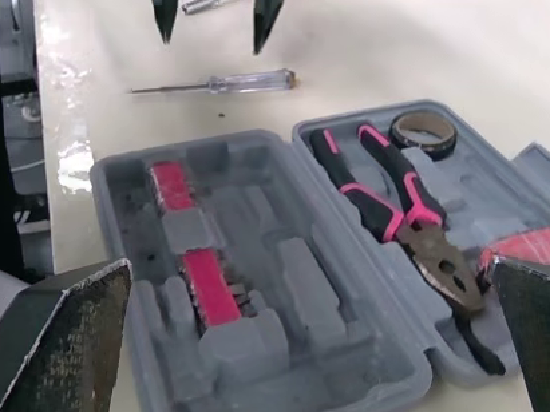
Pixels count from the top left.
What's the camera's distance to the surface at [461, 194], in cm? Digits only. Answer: 31.0
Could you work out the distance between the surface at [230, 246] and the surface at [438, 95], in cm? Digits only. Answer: 25.0
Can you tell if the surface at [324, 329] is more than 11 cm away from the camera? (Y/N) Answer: Y
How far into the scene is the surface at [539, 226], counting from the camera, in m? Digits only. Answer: 0.304
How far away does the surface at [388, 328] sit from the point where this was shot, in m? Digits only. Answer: 0.232
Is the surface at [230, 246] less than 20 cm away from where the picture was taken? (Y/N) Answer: N
